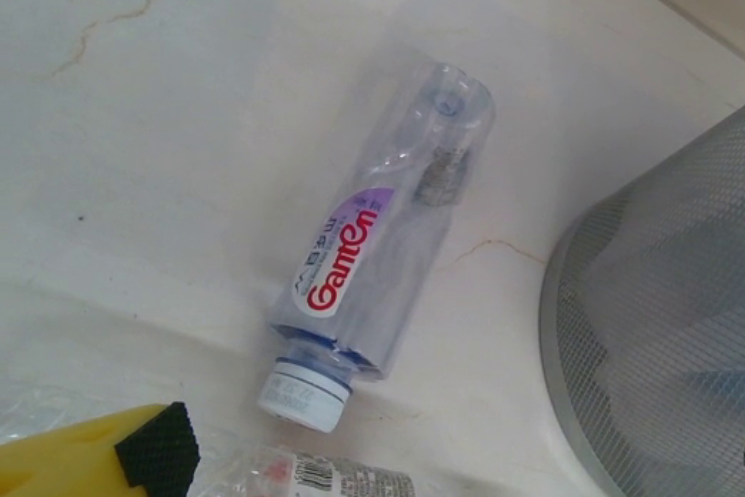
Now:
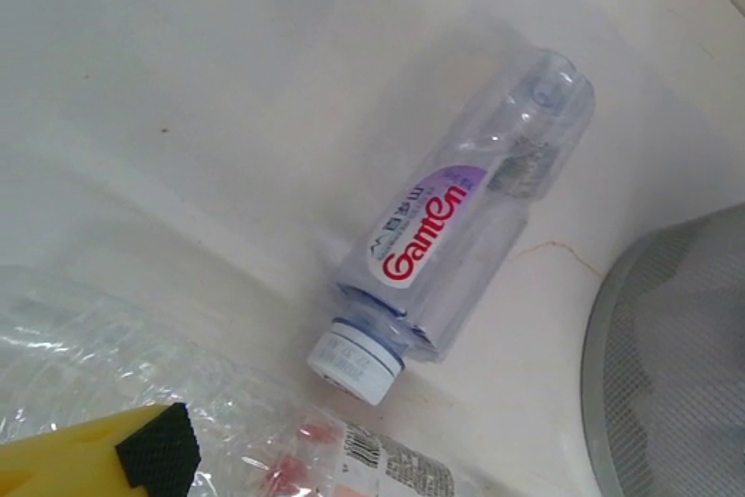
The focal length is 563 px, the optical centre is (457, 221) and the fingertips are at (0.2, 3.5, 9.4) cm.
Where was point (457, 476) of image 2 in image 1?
[419, 481]
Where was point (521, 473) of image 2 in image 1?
[498, 466]
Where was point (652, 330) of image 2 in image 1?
[600, 300]
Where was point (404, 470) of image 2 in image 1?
[360, 487]
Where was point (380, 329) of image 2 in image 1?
[322, 359]
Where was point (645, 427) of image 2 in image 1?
[609, 394]
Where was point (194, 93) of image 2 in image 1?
[105, 177]
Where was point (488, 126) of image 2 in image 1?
[394, 145]
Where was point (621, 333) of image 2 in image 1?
[569, 311]
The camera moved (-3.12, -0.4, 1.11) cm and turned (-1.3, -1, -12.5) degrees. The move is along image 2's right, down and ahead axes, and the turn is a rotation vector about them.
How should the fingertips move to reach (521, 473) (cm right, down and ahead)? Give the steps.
In image 1: (498, 466)
Lens distortion: small
Corrected for the turn = (498, 466) rotated by (1.3, 1, 12.5) degrees = (455, 455)
Disparity in x = 455 - 521 = -66 px
Pixels from centre = 455 - 457 = -2 px
Depth = (focal length × move right - pixels from centre × move ahead) / disparity = (563 × (-3.12) - (-2) × 1.11) / (-66) = (-1756.56 - (-2.22)) / (-66) = -1754.34 / (-66) = 26.6 cm
Right of the camera = (x - centre x) × depth / focal length = (521 - 457) × 26.6 / 563 = 3.0 cm
Down from the camera = (y - centre y) × depth / focal length = (473 - 221) × 26.6 / 563 = 11.9 cm
Offset = (right, down, depth) - fingertips = (3.0, 11.9, 26.6) - (0.2, 3.5, 9.4) = (2.8, 8.4, 17.2) cm
Would the fingertips close on that exact spot? no
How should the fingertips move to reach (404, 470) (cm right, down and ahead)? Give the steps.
In image 1: (360, 487)
Lens distortion: small
Corrected for the turn = (360, 487) rotated by (1.3, 1, 12.5) degrees = (318, 445)
Disparity in x = 318 - 404 = -86 px
Pixels from centre = 318 - 457 = -139 px
Depth = (focal length × move right - pixels from centre × move ahead) / disparity = (563 × (-3.12) - (-139) × 1.11) / (-86) = (-1756.56 - (-154.29)) / (-86) = -1602.27 / (-86) = 18.6 cm
Right of the camera = (x - centre x) × depth / focal length = (404 - 457) × 18.6 / 563 = -1.8 cm
Down from the camera = (y - centre y) × depth / focal length = (470 - 221) × 18.6 / 563 = 8.2 cm
Offset = (right, down, depth) - fingertips = (-1.8, 8.2, 18.6) - (0.2, 3.5, 9.4) = (-2.0, 4.7, 9.2) cm
Would the fingertips close on that exact spot? no
